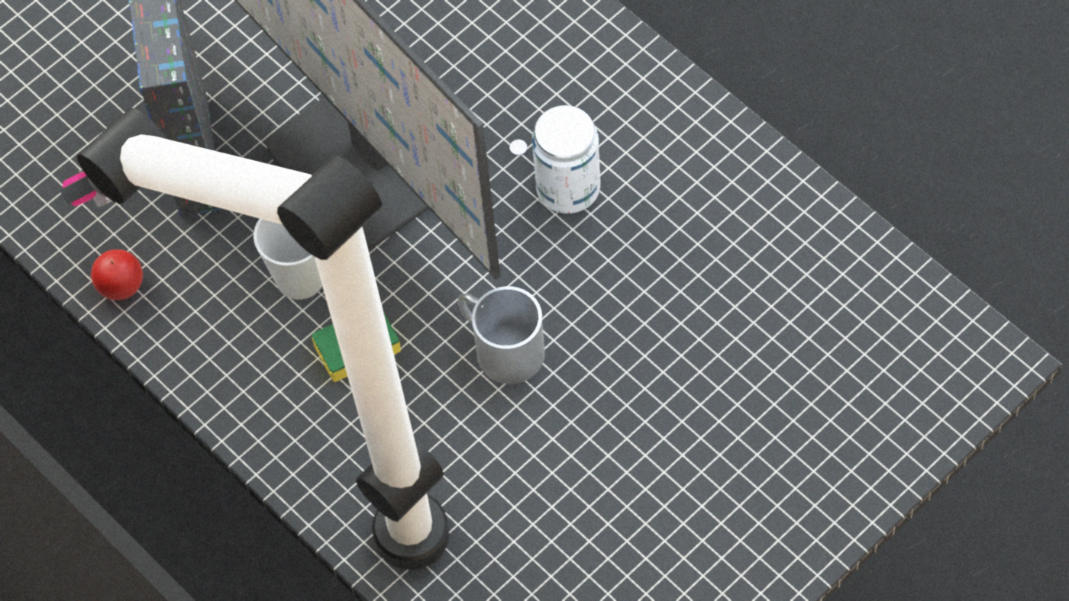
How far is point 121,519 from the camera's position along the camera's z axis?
13.904 feet

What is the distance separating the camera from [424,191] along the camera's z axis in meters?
3.461

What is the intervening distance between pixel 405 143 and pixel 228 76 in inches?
16.19

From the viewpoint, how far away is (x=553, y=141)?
11.428 ft

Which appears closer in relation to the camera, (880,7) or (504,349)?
(504,349)

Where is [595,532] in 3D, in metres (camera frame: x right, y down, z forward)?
(0.074, 0.280, 3.387)

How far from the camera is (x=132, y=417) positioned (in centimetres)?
431.8

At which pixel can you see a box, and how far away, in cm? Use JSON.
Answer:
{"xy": [172, 80], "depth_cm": 335.0}

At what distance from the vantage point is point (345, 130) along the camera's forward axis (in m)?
3.657

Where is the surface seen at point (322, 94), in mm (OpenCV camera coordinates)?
(-279, -271, 3696)

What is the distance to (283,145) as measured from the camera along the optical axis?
365.1 centimetres

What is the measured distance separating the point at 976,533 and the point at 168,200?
133.6 cm

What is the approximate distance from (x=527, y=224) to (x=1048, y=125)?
1239 mm

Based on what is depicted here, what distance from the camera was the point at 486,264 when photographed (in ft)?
11.261

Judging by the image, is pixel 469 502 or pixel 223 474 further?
pixel 223 474

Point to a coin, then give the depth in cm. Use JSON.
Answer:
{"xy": [518, 147], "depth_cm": 364.3}

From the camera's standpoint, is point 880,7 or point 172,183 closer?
point 172,183

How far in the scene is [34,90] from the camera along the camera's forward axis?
3719 mm

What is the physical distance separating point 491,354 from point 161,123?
0.490 m
